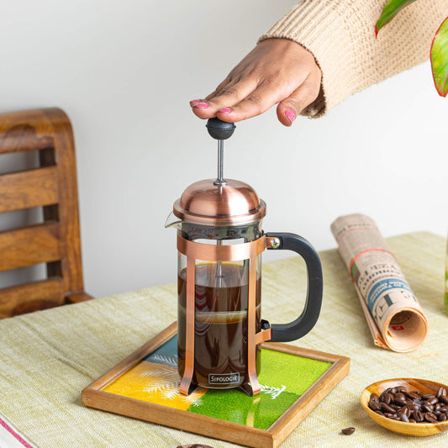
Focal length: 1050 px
The copper metal frame, length end to end? Tell me briefly.
Estimated 131 mm.
Not the length, the width: how wide is the rolled newspaper? Tell me briefly.
About 52 mm across.
Planning a pinch grasp on the copper french press seen at (229,280): how wide is it? Tell me briefly.
Just about 124 mm.
How far off is the rolled newspaper seen at (380,285) from the plunger rod seen at (220,164)? Tell me briefly.
~295 mm
Compare the depth of the rolled newspaper and the copper metal frame; which is closer to the camera? Answer in a sentence.
The copper metal frame is closest.
how wide would u say the plunger rod is
Tell me briefly.
Best guess: 4 mm.
